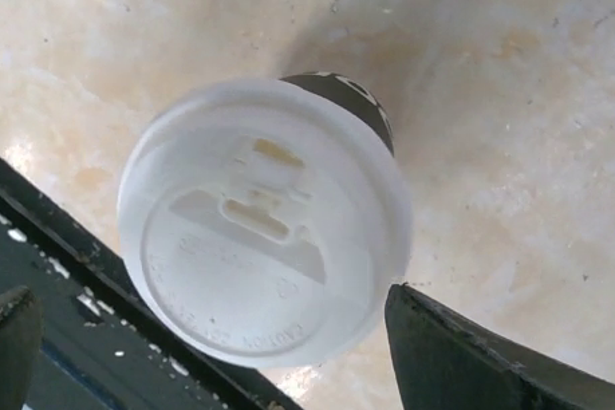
**Question:** How much more forward travel do the fingers need to be level with the white lid? Reply in plain English.
**Answer:** In the pointing direction, the distance still to close between the jaws and the white lid is 20 millimetres.

**Question:** How far apart sideways are the gripper tips and the white lid, and in what direction? Reply in plain English.
**Answer:** In the left-right direction, the white lid is displaced from the claw by 14 millimetres right.

